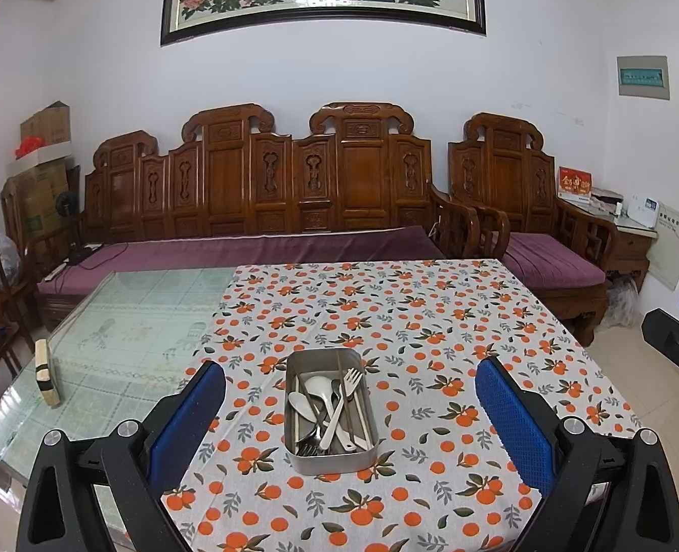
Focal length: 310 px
1. Estimate how far the point at (176, 247) lies from the point at (257, 28) in the physical scene.
1) 0.6m 2) 2.6m 3) 1.2m 4) 0.3m
3) 1.2m
2. What's the distance from my viewpoint to the fork at (347, 386)?
1) 1.0m 2) 0.5m
2) 0.5m
3. What is the distance between the camera and the point at (310, 75)?
1) 1.4m 2) 0.7m
1) 1.4m
